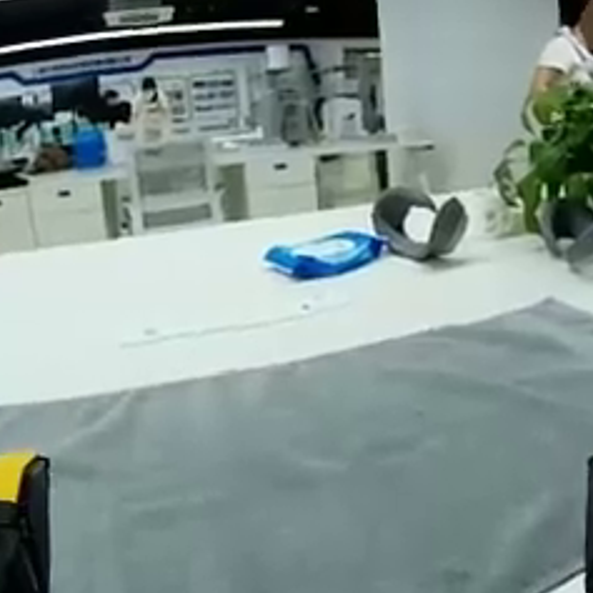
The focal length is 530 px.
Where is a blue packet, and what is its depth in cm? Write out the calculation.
Position in the image: (344, 251)
Opposite edges: (272, 267), (383, 244)
Span in the image = √((383 - 272)² + (267 - 244)²) = 113 px
Real span ≈ 18.5 cm
Depth = focal length × real span / span in the image = 530 × 18.5 / 113 = 86.8 cm
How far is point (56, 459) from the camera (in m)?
0.347
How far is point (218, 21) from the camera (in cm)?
556.0
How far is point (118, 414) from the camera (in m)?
0.424
